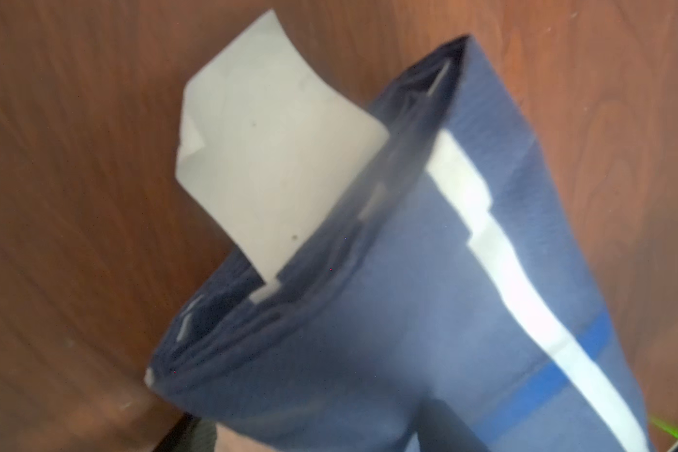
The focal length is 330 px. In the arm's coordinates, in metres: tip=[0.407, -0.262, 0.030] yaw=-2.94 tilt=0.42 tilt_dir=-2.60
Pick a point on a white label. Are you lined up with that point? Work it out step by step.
White label: pixel (269, 156)
Where the gripper would land: (306, 371)
Offset right in the picture ≈ -0.010 m
Offset up in the picture ≈ 0.067 m
Picture right, in the arm's axes = (cos(yaw), sin(yaw)) = (cos(-2.94), sin(-2.94)) = (-0.980, -0.200)
Picture up, in the arm's axes = (-sin(yaw), cos(yaw)) = (0.200, -0.980)
Move = offset right × picture right + offset up × picture up = -0.010 × (-0.980, -0.200) + 0.067 × (0.200, -0.980) = (0.023, -0.064) m
Target = tip + move = (0.407, -0.262) + (0.023, -0.064) = (0.430, -0.326) m
Distance to move = √(0.023² + (-0.064)²) = 0.068 m
Lined up (within 0.02 m)? 0.068 ≥ 0.02, so no
